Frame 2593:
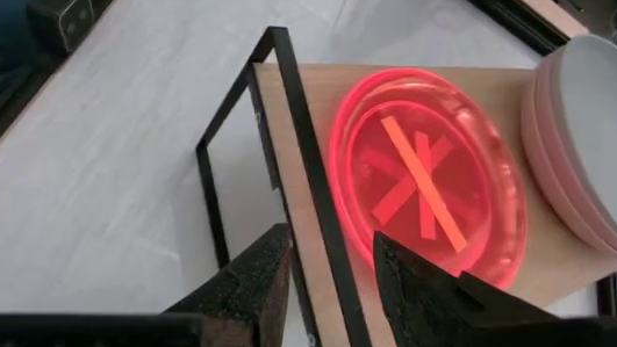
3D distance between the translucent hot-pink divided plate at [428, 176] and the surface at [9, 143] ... 311 mm
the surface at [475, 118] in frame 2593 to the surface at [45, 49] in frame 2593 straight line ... 353 mm
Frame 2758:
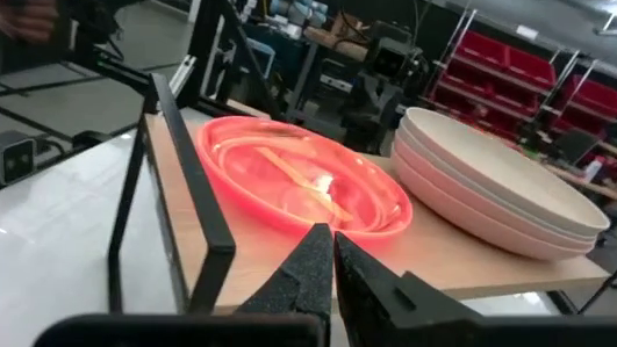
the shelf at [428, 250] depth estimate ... 255 mm
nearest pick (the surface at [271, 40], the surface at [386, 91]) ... The surface at [386, 91]
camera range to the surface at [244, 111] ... 827 mm
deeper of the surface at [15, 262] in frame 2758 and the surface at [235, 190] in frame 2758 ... The surface at [15, 262] in frame 2758
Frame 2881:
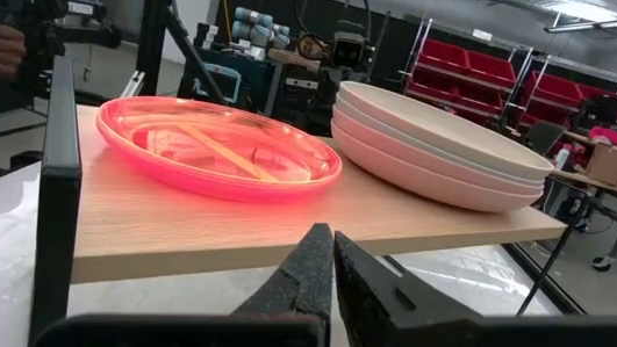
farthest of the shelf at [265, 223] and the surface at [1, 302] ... The surface at [1, 302]
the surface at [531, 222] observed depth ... 319 mm
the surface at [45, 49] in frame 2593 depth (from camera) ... 306 mm
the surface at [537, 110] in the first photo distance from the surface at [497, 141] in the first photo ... 52 mm
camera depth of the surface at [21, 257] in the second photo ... 297 mm
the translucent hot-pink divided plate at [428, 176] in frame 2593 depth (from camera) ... 253 mm
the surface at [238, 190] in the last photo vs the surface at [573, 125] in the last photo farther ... The surface at [573, 125] in the last photo
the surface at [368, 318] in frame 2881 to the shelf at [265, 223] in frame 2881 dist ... 115 mm
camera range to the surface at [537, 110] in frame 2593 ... 300 mm
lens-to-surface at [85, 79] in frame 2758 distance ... 2883 mm
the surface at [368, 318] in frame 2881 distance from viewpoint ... 70 mm
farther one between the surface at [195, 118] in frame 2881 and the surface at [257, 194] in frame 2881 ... The surface at [195, 118] in frame 2881
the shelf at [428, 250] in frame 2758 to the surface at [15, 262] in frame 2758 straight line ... 319 mm
